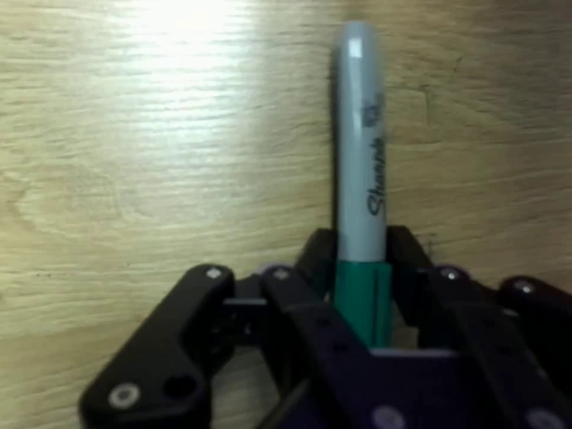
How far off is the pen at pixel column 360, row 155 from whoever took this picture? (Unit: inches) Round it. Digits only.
6
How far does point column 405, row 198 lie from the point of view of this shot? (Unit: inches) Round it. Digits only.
7
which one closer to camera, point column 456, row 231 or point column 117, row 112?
point column 117, row 112
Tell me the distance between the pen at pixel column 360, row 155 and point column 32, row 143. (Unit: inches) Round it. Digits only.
5
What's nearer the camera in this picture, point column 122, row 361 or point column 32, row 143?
point column 122, row 361
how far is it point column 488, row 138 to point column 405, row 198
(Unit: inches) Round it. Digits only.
2
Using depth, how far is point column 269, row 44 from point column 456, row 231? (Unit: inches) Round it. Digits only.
4
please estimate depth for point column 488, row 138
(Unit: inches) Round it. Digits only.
7
